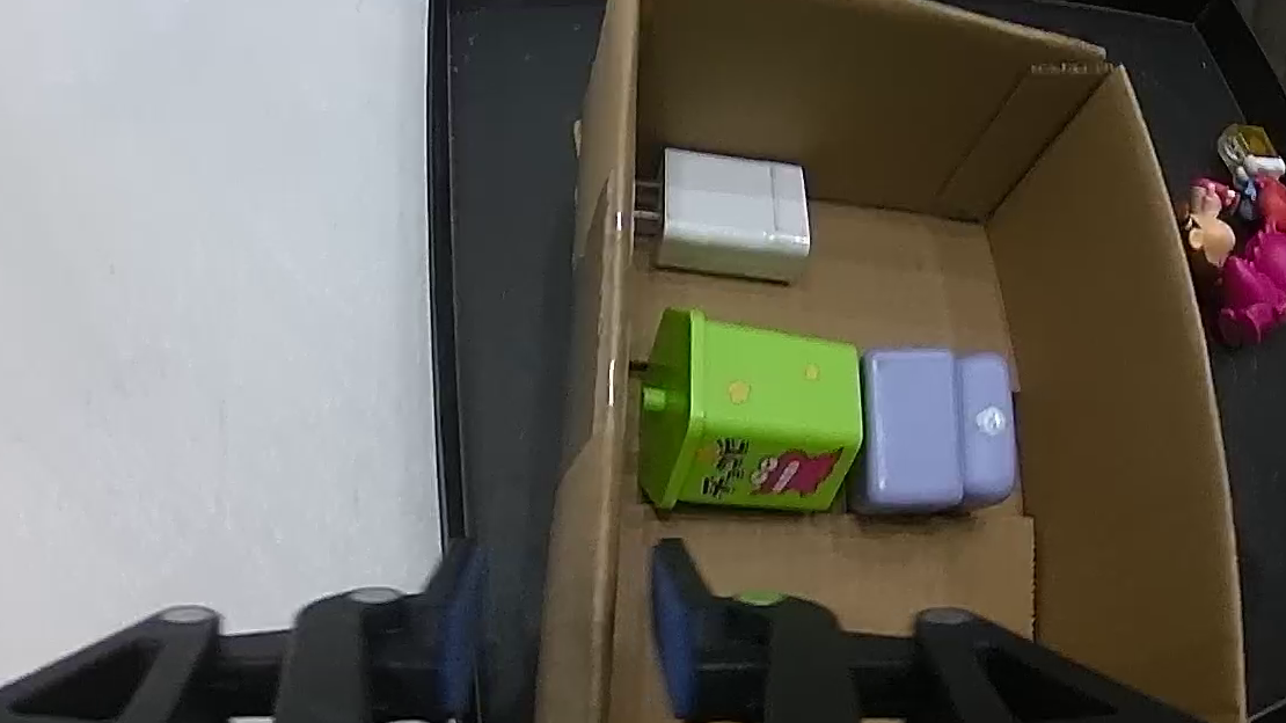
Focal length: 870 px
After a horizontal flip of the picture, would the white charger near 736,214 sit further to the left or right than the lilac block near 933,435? right
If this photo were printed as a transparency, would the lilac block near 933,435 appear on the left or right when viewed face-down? left
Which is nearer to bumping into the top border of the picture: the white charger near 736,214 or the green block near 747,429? the white charger
